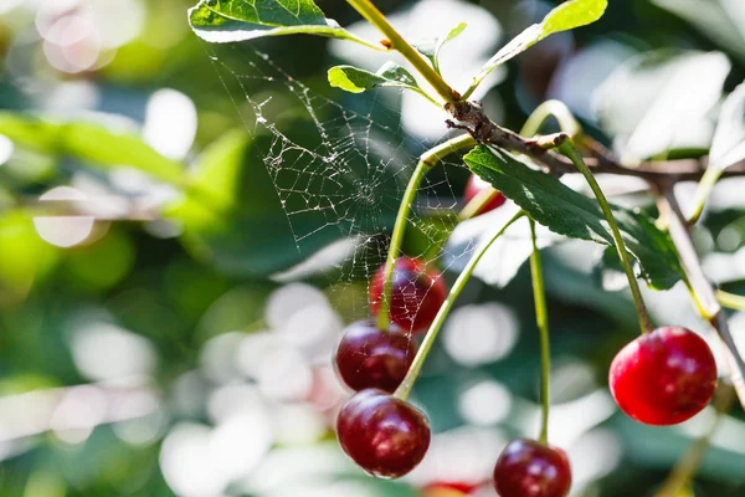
Please estimate the real-world length of the cherry stem near (x=543, y=334), taking its longest visible dimension.
1: 6.3 in 2: 1.8 in 3: 4.1 in 4: 2.7 in
2
What width must the gripper clear to close on the dark red cherry near (x=663, y=377)?
1: 1.6 in 2: 3.5 in 3: 0.7 in
3
